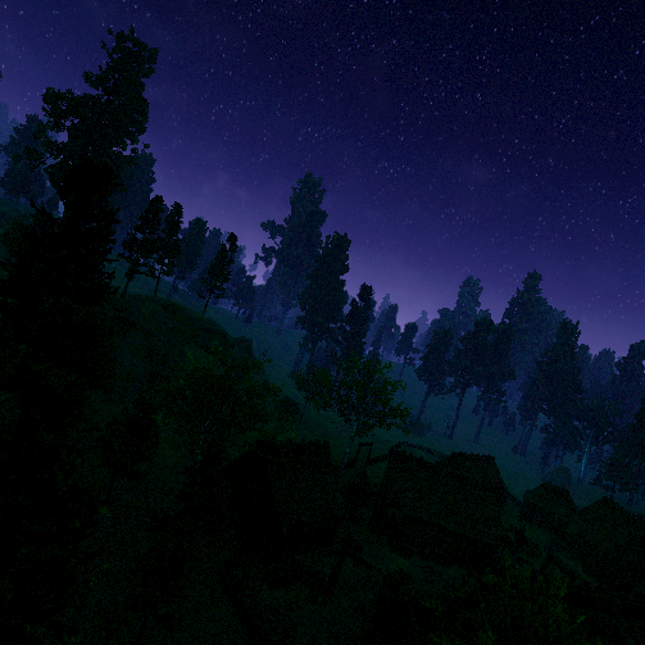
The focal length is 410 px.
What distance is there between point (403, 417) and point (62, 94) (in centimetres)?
6730

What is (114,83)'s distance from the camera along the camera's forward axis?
7177 cm

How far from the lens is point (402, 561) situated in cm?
3668

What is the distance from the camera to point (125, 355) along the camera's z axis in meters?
54.4

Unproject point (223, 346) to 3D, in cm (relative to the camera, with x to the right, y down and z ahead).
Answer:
(-1723, 449, 7362)

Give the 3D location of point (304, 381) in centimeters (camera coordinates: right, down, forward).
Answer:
(-307, 1079, 7386)

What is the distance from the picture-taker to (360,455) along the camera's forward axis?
6747cm

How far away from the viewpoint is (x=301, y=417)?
242ft

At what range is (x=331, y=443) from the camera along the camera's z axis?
2692 inches

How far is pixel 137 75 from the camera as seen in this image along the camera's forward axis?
77.1 m

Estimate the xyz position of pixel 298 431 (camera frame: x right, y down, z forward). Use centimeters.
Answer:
(-392, 1831, 6809)

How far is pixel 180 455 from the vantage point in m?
46.1

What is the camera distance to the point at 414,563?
37.0 metres
